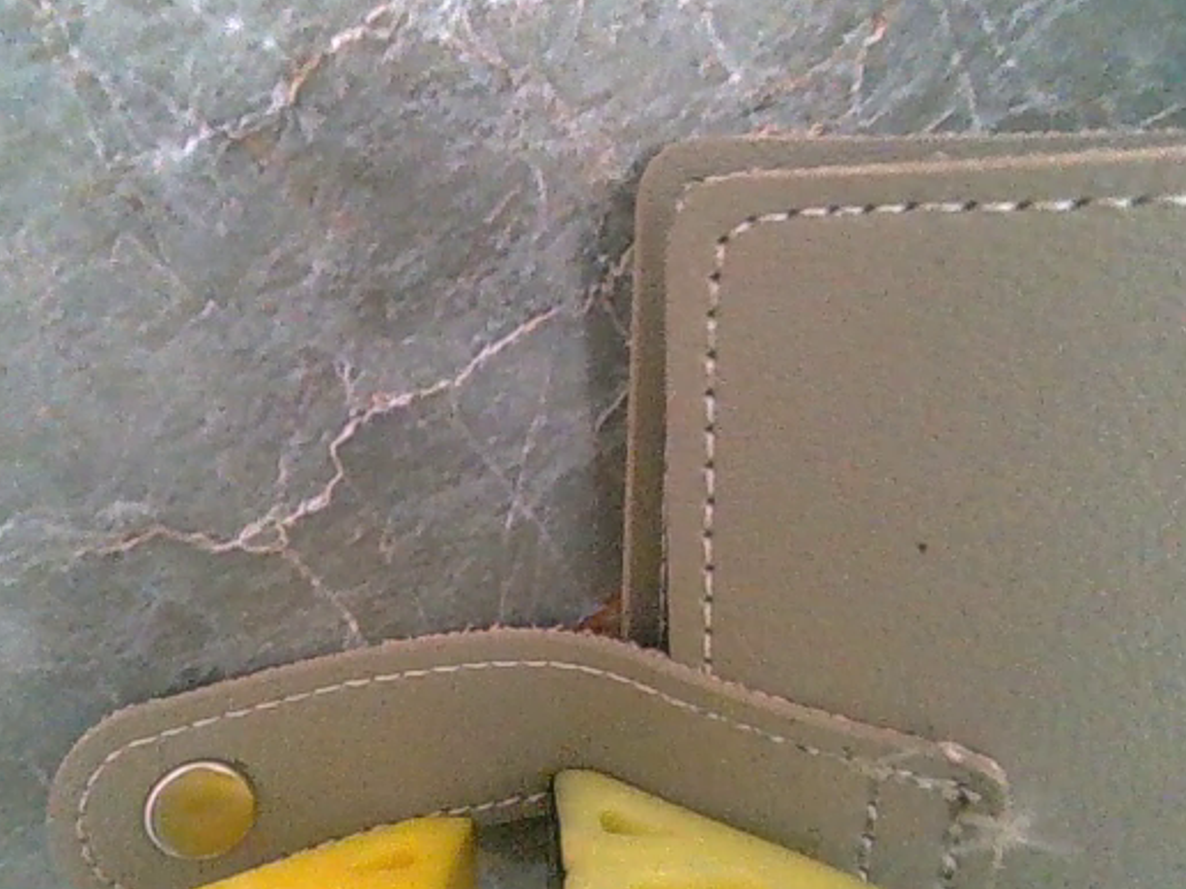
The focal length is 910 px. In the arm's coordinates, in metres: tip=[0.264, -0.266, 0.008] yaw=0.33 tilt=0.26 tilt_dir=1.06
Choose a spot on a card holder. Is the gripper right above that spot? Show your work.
Card holder: pixel (961, 465)
Where the gripper would land: (501, 823)
Error right in the picture ≈ 0.033 m
Error up in the picture ≈ 0.041 m
Picture right, in the arm's axes = (cos(yaw), sin(yaw)) = (cos(0.33), sin(0.33)) = (0.946, 0.324)
Picture up, in the arm's axes = (-sin(yaw), cos(yaw)) = (-0.324, 0.946)
Move = error right × picture right + error up × picture up = 0.033 × (0.946, 0.324) + 0.041 × (-0.324, 0.946) = (0.018, 0.049) m
Target = tip + move = (0.264, -0.266) + (0.018, 0.049) = (0.282, -0.217) m
Length of the move = √(0.018² + 0.049²) = 0.052 m
Lined up (within 0.02 m)? 0.052 ≥ 0.02, so no
